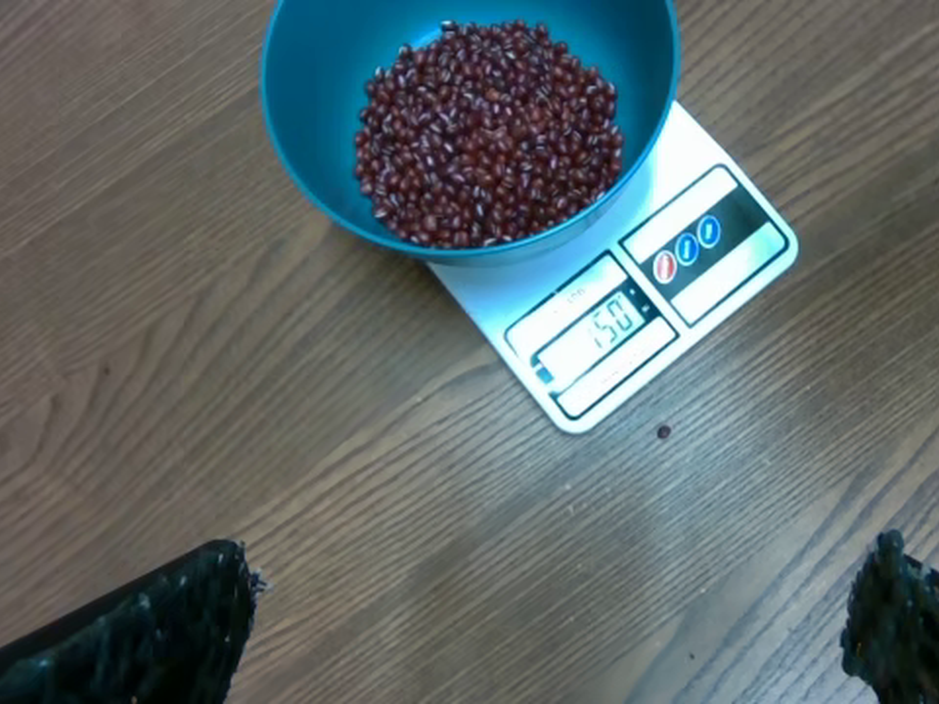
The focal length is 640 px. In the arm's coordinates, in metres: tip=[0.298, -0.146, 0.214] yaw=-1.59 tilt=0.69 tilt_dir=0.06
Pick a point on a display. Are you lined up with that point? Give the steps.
Display: at (613, 321)
Where the gripper would land if it went straight down: (587, 525)
Gap right in the image: about 0.012 m
Gap up in the image: about 0.097 m
Image right, in the arm's axes = (cos(yaw), sin(yaw)) = (cos(-1.59), sin(-1.59)) = (-0.019, -1.000)
Image up, in the arm's axes = (-sin(yaw), cos(yaw)) = (1.000, -0.019)
Move = gap right * image right + gap up * image up = 0.012 * (-0.019, -1.000) + 0.097 * (1.000, -0.019) = (0.097, -0.014) m
New position = tip + move = (0.298, -0.146) + (0.097, -0.014) = (0.395, -0.160) m
Distance to move = sqrt(0.097^2 + (-0.014)^2) = 0.098 m
Lined up (within 0.02 m)? 0.098 >= 0.02, so no
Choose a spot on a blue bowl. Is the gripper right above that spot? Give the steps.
Blue bowl: at (335, 38)
Where the gripper would land if it went straight down: (587, 525)
Gap right in the image: about -0.114 m
Gap up in the image: about 0.217 m
Image right, in the arm's axes = (cos(yaw), sin(yaw)) = (cos(-1.59), sin(-1.59)) = (-0.019, -1.000)
Image up, in the arm's axes = (-sin(yaw), cos(yaw)) = (1.000, -0.019)
Move = gap right * image right + gap up * image up = -0.114 * (-0.019, -1.000) + 0.217 * (1.000, -0.019) = (0.219, 0.110) m
New position = tip + move = (0.298, -0.146) + (0.219, 0.110) = (0.517, -0.036) m
Distance to move = sqrt(0.219^2 + 0.110^2) = 0.245 m
Lined up (within 0.02 m)? 0.245 >= 0.02, so no
